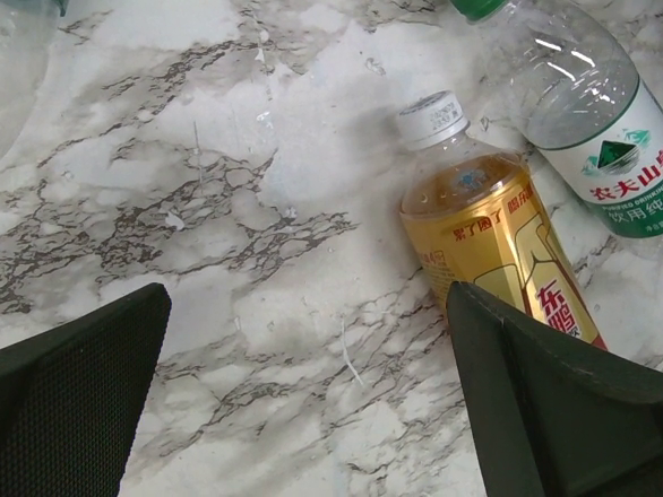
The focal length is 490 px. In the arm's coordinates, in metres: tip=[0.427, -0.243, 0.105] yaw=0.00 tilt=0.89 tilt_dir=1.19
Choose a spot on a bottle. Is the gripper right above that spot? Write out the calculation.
Bottle: at (587, 113)
Going straight down, the gripper lands at: (231, 258)
Offset right in the image ~ 0.175 m
Offset up in the image ~ 0.073 m
Image right, in the arm's axes = (cos(yaw), sin(yaw)) = (cos(0.00), sin(0.00)) = (1.000, 0.000)
Image up, in the arm's axes = (-sin(yaw), cos(yaw)) = (0.000, 1.000)
Move = offset right * image right + offset up * image up = 0.175 * (1.000, 0.000) + 0.073 * (0.000, 1.000) = (0.175, 0.073) m
New position = tip + move = (0.427, -0.243) + (0.175, 0.073) = (0.602, -0.170) m
Distance to move = sqrt(0.175**2 + 0.073**2) = 0.190 m
Lined up (within 0.02 m)? 0.190 >= 0.02, so no
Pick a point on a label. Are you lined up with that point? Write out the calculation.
Label: at (634, 169)
Going straight down, the gripper lands at: (231, 258)
Offset right in the image ~ 0.204 m
Offset up in the image ~ 0.044 m
Image right, in the arm's axes = (cos(yaw), sin(yaw)) = (cos(0.00), sin(0.00)) = (1.000, 0.000)
Image up, in the arm's axes = (-sin(yaw), cos(yaw)) = (0.000, 1.000)
Move = offset right * image right + offset up * image up = 0.204 * (1.000, 0.000) + 0.044 * (0.000, 1.000) = (0.204, 0.044) m
New position = tip + move = (0.427, -0.243) + (0.204, 0.044) = (0.631, -0.199) m
Distance to move = sqrt(0.204**2 + 0.044**2) = 0.209 m
Lined up (within 0.02 m)? 0.209 >= 0.02, so no
